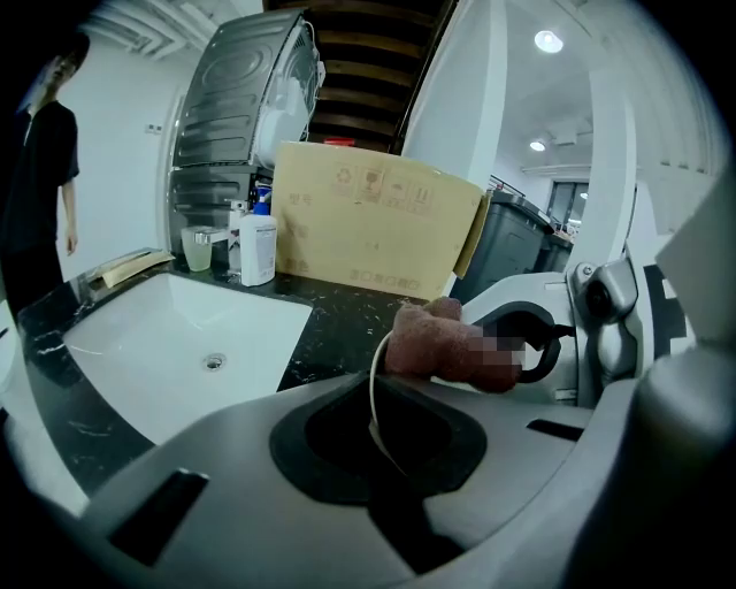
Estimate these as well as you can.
further back: the bowl at (373, 385) or pixel (239, 277): Pixel (239, 277).
distance camera to pixel (431, 341): 0.102 meters.
farther one between pixel (423, 373) and pixel (246, 250): Pixel (246, 250).
pixel (461, 185) observed depth: 0.359 meters.
more remote of pixel (337, 331) and pixel (247, 176): Pixel (247, 176).
